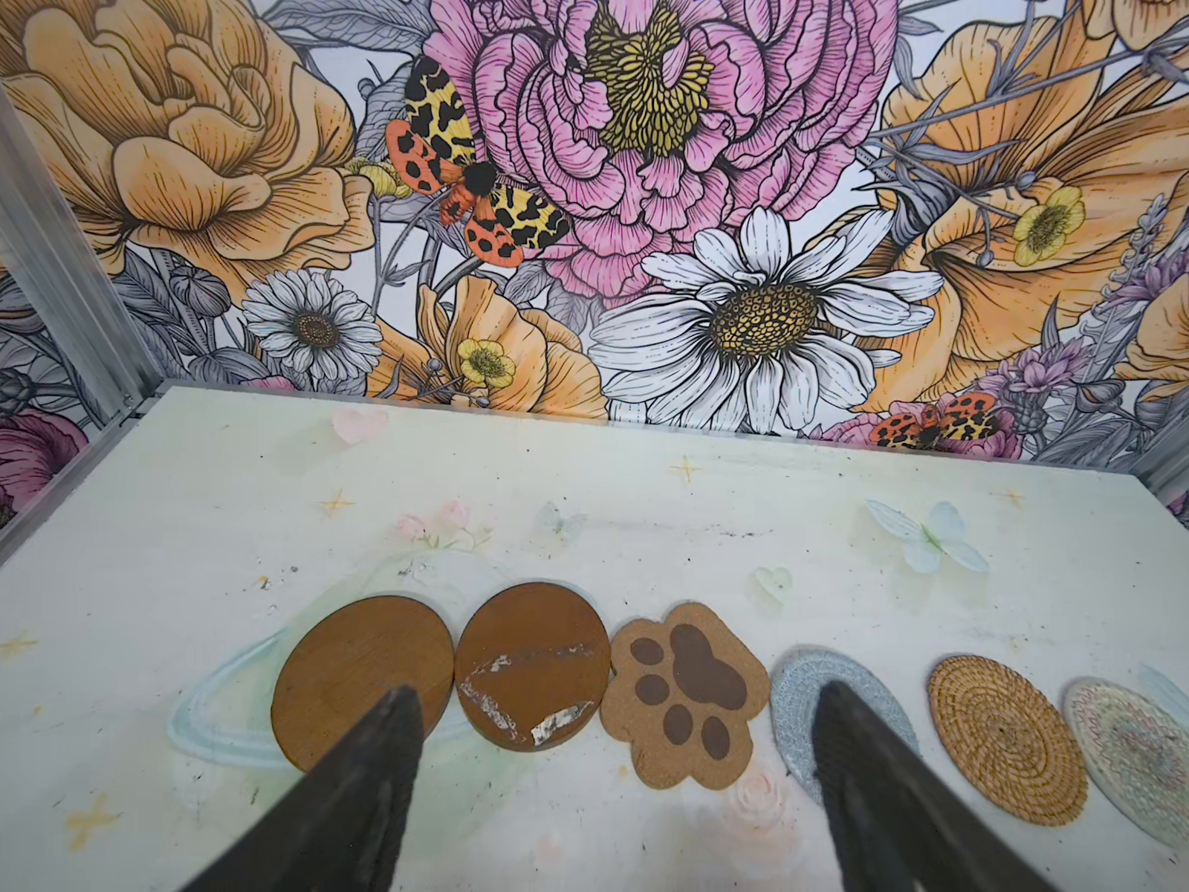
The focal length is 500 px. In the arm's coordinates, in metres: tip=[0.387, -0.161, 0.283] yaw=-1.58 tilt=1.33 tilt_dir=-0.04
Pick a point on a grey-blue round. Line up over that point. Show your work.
Grey-blue round: pixel (809, 667)
Going straight down, the gripper lands: below the picture
Gap right in the picture: about 0.189 m
Gap up in the picture: about 0.142 m
Picture right, in the arm's axes = (cos(yaw), sin(yaw)) = (cos(-1.58), sin(-1.58)) = (-0.009, -1.000)
Picture up, in the arm's axes = (-sin(yaw), cos(yaw)) = (1.000, -0.009)
Move = gap right * picture right + gap up * picture up = 0.189 * (-0.009, -1.000) + 0.142 * (1.000, -0.009) = (0.140, -0.190) m
Target = tip + move = (0.387, -0.161) + (0.140, -0.190) = (0.527, -0.351) m
Distance to move = sqrt(0.140^2 + (-0.190)^2) = 0.236 m
Lined up before the move (within 0.02 m)? 0.236 >= 0.02, so no
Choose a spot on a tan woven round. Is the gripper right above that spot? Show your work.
Tan woven round: pixel (1007, 738)
Going straight down, the gripper lands: below the picture
Gap right in the picture: about 0.330 m
Gap up in the picture: about 0.102 m
Picture right, in the arm's axes = (cos(yaw), sin(yaw)) = (cos(-1.58), sin(-1.58)) = (-0.009, -1.000)
Picture up, in the arm's axes = (-sin(yaw), cos(yaw)) = (1.000, -0.009)
Move = gap right * picture right + gap up * picture up = 0.330 * (-0.009, -1.000) + 0.102 * (1.000, -0.009) = (0.099, -0.331) m
Target = tip + move = (0.387, -0.161) + (0.099, -0.331) = (0.486, -0.492) m
Distance to move = sqrt(0.099^2 + (-0.331)^2) = 0.345 m
Lined up (within 0.02 m)? 0.345 >= 0.02, so no
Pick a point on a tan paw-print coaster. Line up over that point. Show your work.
Tan paw-print coaster: pixel (685, 695)
Going straight down, the gripper lands: below the picture
Gap right in the picture: about 0.089 m
Gap up in the picture: about 0.118 m
Picture right, in the arm's axes = (cos(yaw), sin(yaw)) = (cos(-1.58), sin(-1.58)) = (-0.009, -1.000)
Picture up, in the arm's axes = (-sin(yaw), cos(yaw)) = (1.000, -0.009)
Move = gap right * picture right + gap up * picture up = 0.089 * (-0.009, -1.000) + 0.118 * (1.000, -0.009) = (0.117, -0.090) m
Target = tip + move = (0.387, -0.161) + (0.117, -0.090) = (0.504, -0.251) m
Distance to move = sqrt(0.117^2 + (-0.090)^2) = 0.148 m
Lined up before the move (within 0.02 m)? 0.148 >= 0.02, so no
